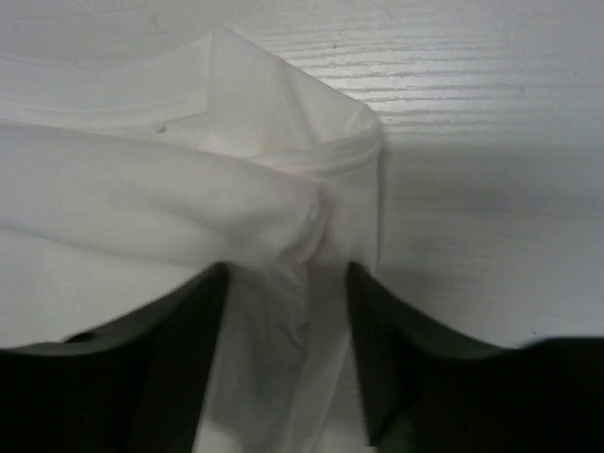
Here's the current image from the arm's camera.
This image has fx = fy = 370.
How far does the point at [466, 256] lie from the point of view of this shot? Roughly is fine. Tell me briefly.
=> Estimated at 14 cm.
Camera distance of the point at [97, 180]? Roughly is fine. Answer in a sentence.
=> It's 15 cm away.
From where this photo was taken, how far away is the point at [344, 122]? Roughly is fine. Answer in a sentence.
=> It's about 14 cm away.
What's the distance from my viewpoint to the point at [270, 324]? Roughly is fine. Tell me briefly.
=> About 15 cm.
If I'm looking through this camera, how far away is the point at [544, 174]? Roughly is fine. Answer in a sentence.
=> I'd estimate 13 cm.
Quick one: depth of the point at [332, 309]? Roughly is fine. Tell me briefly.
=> 15 cm or so.
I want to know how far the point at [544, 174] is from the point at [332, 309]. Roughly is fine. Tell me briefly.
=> About 9 cm.
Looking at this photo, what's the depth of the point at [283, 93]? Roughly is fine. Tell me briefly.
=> Around 14 cm.
